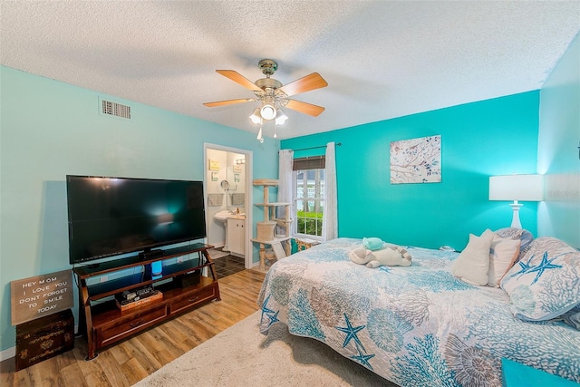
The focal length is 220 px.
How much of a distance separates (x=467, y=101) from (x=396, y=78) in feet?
4.14

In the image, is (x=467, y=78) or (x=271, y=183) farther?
(x=271, y=183)

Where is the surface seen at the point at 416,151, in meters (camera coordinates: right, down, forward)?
(1.74, -0.57, 3.00)

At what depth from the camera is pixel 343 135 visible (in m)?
3.66

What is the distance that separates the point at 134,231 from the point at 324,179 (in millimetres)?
2827

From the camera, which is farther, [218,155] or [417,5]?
[218,155]

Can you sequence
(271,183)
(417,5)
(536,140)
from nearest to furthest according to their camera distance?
(417,5), (536,140), (271,183)

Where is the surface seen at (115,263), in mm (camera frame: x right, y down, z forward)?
(-1752, 701, 2188)

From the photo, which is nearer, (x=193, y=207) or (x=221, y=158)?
(x=193, y=207)

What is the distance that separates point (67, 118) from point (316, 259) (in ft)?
9.08

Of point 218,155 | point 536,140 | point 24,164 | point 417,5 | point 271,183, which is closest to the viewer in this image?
point 417,5

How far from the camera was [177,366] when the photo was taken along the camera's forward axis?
67.5 inches

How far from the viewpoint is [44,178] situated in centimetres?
198

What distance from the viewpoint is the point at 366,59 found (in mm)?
1720

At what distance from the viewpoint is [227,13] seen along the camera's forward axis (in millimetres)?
1268

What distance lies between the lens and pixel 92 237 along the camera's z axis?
2018 mm

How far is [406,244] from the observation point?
10.1 feet

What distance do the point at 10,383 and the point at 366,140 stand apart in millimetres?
4326

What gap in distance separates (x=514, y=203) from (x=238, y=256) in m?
4.33

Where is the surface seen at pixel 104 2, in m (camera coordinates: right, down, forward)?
(-1.02, -1.05, 1.20)

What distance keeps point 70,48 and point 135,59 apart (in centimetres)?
40

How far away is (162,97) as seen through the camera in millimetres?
2426

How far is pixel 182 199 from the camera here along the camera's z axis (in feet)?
8.74
